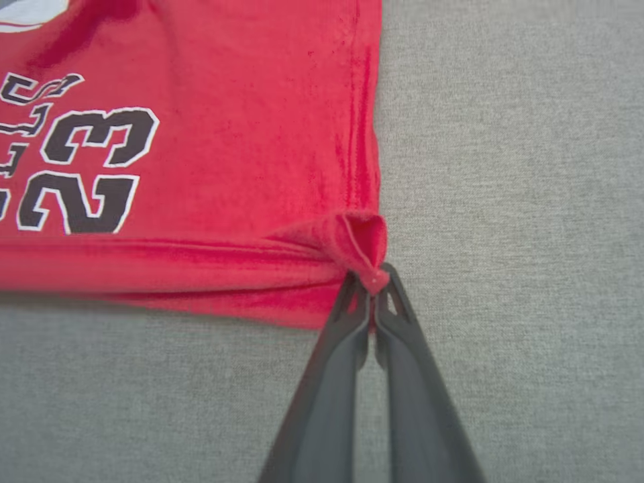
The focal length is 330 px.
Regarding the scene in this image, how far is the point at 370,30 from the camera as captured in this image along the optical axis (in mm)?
205

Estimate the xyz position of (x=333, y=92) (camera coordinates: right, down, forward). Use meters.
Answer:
(0.007, -0.089, 0.196)

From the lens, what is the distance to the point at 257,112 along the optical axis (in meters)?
0.20

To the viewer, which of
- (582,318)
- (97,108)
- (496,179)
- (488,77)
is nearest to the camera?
(582,318)

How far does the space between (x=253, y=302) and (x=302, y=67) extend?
150mm

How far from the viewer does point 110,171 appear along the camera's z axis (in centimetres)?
21.2

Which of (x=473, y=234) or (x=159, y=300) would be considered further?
(x=159, y=300)

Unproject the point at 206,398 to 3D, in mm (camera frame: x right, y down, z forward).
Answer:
(-55, 75, 163)

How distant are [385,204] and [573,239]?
0.300 feet

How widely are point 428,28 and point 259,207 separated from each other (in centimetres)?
16.0

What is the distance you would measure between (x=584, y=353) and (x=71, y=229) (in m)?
0.27

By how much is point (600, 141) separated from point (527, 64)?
63 millimetres

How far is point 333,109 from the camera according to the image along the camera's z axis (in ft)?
0.63

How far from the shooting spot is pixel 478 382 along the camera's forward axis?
0.14 metres

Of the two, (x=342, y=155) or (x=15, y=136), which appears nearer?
(x=342, y=155)

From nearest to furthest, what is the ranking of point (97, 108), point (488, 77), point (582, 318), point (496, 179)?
point (582, 318), point (496, 179), point (488, 77), point (97, 108)

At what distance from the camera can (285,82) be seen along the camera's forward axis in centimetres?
20.8

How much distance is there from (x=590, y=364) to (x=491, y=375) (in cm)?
4.2

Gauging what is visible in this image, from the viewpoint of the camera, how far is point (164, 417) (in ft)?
0.55

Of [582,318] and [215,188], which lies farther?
[215,188]

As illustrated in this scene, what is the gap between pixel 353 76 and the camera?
0.20 meters

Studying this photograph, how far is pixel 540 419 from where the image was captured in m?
0.13

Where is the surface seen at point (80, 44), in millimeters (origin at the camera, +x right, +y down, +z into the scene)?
(-186, -153, 266)
